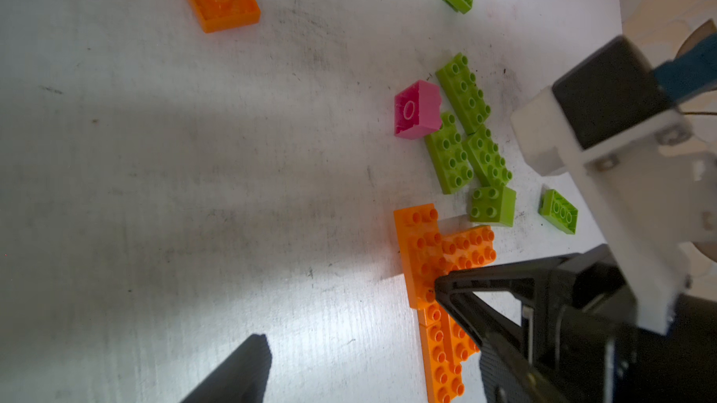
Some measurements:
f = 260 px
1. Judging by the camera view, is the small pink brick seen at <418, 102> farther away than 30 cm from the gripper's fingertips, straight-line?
Nope
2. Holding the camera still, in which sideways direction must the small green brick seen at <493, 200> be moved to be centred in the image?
left
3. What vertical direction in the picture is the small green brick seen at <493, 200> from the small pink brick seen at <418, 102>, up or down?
down
